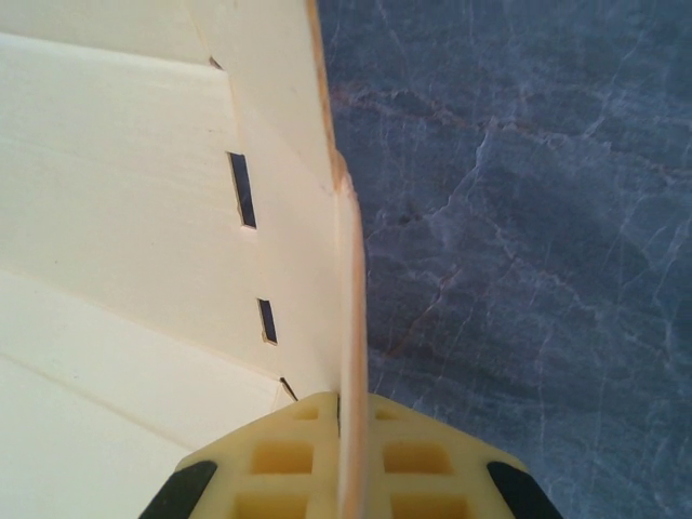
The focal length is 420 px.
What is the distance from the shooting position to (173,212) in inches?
4.91

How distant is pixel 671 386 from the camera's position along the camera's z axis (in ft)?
0.433

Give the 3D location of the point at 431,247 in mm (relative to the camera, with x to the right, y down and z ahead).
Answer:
(30, -3, 154)

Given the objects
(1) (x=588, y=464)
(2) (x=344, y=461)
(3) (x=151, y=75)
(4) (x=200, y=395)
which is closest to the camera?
(2) (x=344, y=461)

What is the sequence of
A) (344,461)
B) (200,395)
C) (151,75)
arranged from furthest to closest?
(200,395) → (151,75) → (344,461)

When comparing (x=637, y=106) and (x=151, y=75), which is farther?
(x=637, y=106)

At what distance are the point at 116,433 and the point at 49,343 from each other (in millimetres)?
51

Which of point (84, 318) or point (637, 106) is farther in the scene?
point (84, 318)

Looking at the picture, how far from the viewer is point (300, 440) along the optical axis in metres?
0.070

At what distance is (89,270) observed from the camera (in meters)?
0.161

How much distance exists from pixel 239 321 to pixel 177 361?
4.0 cm

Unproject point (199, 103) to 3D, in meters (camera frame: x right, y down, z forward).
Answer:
(-0.036, -0.037, 0.101)

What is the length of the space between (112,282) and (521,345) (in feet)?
0.492

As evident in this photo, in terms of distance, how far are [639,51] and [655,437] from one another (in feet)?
0.424

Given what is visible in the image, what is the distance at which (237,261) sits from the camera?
12.4cm

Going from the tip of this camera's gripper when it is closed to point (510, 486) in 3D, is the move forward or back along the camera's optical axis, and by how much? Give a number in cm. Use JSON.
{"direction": "back", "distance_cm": 3.6}

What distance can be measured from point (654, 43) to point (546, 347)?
112 mm

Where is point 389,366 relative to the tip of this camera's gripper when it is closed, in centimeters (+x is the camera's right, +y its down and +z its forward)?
(1.4, 0.4, 5.9)

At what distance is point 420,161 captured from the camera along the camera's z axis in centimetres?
15.9

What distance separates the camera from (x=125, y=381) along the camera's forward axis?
16.5 centimetres

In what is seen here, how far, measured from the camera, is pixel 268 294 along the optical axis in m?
0.126

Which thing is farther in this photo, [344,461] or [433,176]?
[433,176]

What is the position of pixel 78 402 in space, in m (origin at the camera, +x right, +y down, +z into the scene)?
(-0.110, 0.059, 0.169)

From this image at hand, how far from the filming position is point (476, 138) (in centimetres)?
15.5

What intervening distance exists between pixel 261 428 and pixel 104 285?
120 millimetres

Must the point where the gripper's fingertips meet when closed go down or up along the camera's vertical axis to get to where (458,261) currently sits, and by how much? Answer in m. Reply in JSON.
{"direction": "up", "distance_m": 0.033}

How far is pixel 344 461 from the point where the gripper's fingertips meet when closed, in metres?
0.030
